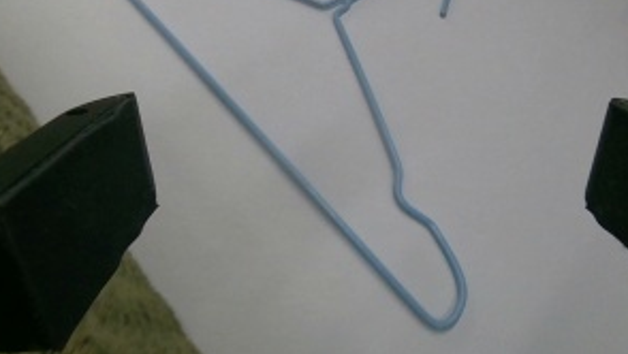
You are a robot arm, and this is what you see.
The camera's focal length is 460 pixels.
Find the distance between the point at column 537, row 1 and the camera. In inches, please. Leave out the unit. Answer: 13.1
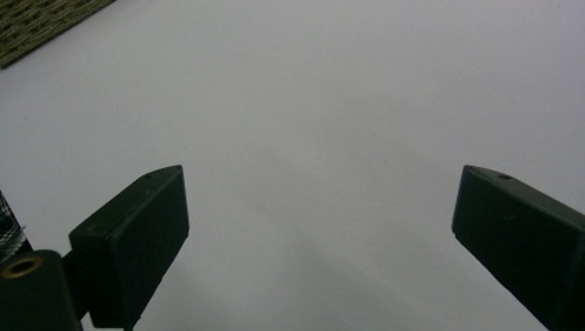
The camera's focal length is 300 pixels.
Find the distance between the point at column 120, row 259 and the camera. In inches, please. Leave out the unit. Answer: 2.4
